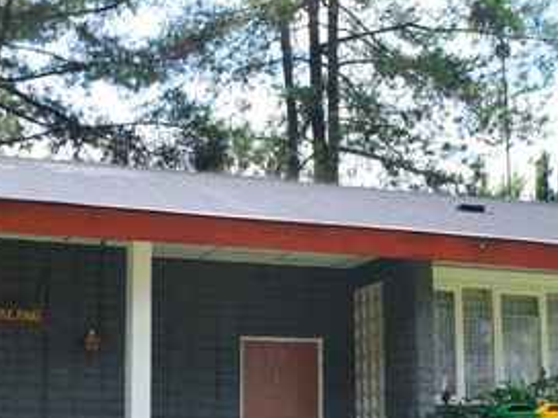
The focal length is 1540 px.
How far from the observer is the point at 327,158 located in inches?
1034

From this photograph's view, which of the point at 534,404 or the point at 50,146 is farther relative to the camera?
the point at 50,146

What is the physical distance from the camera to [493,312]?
14.1 meters

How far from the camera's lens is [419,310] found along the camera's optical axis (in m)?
12.9

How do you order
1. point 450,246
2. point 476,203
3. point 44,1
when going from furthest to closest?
point 44,1
point 476,203
point 450,246

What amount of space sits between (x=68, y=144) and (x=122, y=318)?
13.9m

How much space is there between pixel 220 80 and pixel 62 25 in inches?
114

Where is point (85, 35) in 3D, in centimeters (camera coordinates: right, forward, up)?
(-322, 2548, 288)

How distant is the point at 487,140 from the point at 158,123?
18.3 feet

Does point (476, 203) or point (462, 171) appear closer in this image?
point (476, 203)

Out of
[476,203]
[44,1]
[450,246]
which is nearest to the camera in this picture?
[450,246]

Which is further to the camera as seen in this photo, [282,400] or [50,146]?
[50,146]

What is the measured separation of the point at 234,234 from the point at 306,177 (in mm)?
15437

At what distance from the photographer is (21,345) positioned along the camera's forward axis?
1227 centimetres

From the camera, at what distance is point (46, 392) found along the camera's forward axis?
483 inches

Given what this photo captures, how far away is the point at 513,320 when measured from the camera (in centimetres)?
1429

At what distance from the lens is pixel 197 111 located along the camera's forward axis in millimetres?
26115

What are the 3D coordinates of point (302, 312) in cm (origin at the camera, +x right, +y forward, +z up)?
(21, 1387, -93)

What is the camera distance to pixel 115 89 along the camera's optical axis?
85.0 feet

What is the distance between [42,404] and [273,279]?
259 centimetres

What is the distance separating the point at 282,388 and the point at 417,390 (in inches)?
57.4

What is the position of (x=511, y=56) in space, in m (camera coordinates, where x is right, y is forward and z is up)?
(3.92, 26.05, 2.58)

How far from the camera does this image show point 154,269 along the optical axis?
13284mm
